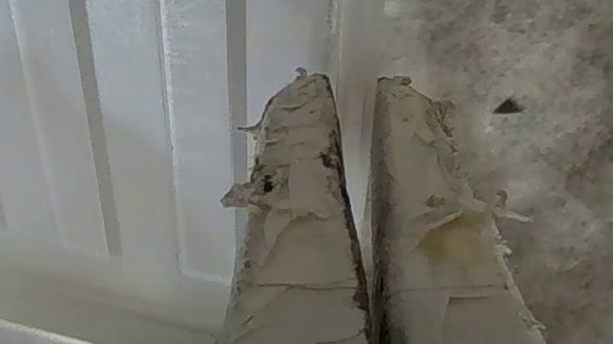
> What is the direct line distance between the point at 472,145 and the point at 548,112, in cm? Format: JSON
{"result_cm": 4.8}
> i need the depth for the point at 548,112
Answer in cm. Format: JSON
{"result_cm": 39.4}
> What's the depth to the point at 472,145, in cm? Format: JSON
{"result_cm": 41.6}
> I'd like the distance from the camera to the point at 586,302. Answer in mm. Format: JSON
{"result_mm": 467}
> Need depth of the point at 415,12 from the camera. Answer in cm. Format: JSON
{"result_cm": 37.6}
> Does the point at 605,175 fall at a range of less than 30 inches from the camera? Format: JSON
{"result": true}
